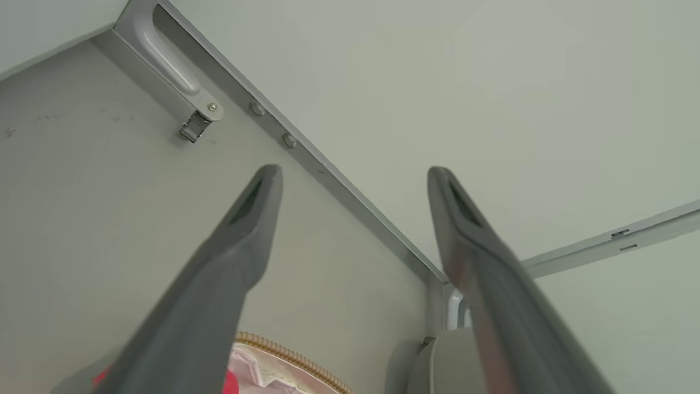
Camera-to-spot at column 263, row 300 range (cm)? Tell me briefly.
About 61.9 centimetres from the camera.
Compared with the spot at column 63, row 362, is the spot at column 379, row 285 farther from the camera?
Yes.
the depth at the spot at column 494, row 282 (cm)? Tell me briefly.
Roughly 7.3 centimetres from the viewpoint.
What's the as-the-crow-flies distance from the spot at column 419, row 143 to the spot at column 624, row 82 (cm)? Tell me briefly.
Just about 34.2 centimetres.
